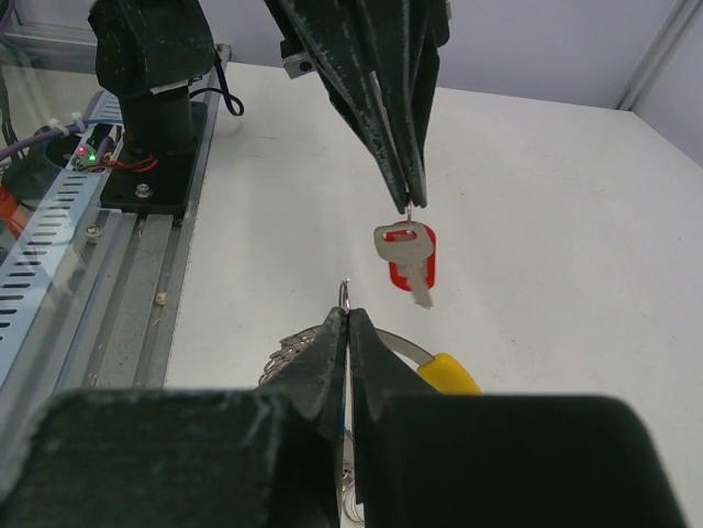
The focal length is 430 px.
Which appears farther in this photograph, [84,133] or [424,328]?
[84,133]

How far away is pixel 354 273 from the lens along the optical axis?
14.13 inches

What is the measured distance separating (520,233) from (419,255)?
0.985ft

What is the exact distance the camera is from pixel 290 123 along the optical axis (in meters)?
0.517

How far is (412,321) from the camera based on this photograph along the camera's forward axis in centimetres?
33.3

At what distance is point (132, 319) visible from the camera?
29.6 centimetres

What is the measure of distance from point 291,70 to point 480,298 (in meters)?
0.242

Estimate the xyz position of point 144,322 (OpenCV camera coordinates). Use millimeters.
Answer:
(-145, 39, 296)

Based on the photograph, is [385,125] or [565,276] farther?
[565,276]

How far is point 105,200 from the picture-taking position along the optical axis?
365mm

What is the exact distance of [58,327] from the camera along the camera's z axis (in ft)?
0.926

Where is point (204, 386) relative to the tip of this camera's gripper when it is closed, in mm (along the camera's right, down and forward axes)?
(-92, 57, 118)

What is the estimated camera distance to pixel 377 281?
35.6 cm

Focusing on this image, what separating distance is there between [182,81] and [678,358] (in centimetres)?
48.1

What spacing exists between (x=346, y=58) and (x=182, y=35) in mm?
263

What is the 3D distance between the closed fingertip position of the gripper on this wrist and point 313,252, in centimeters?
22.3

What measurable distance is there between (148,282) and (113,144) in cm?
19.5

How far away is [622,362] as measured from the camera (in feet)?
1.110

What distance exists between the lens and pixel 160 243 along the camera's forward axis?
13.84 inches

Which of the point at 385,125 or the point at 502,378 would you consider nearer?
the point at 385,125

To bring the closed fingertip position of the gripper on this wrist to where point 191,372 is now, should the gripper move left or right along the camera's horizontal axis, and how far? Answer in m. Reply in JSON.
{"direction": "left", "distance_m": 0.102}

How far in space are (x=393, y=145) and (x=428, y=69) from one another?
0.057 meters

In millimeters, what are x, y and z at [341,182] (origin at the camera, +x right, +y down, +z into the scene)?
(-13, -89, 449)

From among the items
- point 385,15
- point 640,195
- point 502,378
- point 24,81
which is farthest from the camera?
point 24,81

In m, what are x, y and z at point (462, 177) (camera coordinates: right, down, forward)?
(0.128, -0.104, 0.498)

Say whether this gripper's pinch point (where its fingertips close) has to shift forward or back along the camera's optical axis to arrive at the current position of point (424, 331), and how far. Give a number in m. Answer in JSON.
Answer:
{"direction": "forward", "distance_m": 0.178}

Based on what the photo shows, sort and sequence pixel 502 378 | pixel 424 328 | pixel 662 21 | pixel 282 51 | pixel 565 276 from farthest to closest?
pixel 662 21, pixel 565 276, pixel 424 328, pixel 502 378, pixel 282 51
